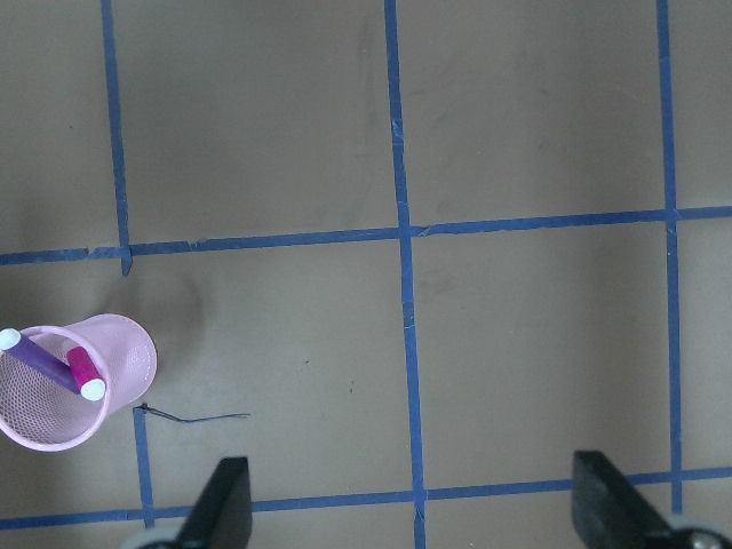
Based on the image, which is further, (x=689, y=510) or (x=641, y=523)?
(x=689, y=510)

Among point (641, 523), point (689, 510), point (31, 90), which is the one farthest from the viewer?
point (689, 510)

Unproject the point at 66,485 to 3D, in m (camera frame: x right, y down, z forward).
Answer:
(-0.273, 0.192, 0.480)

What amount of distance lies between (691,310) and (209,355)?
43.4cm

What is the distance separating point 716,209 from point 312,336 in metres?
0.378

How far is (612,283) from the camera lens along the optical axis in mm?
476

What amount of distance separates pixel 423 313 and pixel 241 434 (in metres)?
0.196

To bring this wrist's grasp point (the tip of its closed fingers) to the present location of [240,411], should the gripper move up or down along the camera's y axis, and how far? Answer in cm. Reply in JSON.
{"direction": "down", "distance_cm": 6.5}

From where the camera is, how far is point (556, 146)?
0.467 metres

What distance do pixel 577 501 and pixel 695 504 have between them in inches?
17.87

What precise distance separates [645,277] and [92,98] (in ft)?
1.677

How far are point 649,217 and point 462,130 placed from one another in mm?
183

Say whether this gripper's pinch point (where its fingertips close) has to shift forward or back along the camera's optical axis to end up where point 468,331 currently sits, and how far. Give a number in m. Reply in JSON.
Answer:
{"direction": "forward", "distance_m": 0.317}

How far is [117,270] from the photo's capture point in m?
0.468

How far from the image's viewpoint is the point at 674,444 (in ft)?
1.596

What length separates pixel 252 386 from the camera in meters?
0.477

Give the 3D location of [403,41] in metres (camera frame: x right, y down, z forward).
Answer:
(0.030, -0.201, 0.459)

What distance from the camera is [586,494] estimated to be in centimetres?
13.5

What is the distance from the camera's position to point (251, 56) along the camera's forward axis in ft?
1.503

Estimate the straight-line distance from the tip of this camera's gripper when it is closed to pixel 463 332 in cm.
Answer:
32.5

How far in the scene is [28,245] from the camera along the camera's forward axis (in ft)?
1.528

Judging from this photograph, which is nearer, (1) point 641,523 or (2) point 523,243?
(1) point 641,523

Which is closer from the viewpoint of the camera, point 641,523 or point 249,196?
point 641,523

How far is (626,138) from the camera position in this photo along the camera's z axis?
18.41 inches

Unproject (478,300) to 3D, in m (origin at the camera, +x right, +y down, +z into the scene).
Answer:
(0.098, 0.023, 0.475)

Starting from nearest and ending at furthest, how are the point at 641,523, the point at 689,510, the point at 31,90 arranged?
the point at 641,523 < the point at 31,90 < the point at 689,510

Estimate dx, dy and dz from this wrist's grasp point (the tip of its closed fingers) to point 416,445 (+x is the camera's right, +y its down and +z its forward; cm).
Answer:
(3.2, 9.8, 32.3)
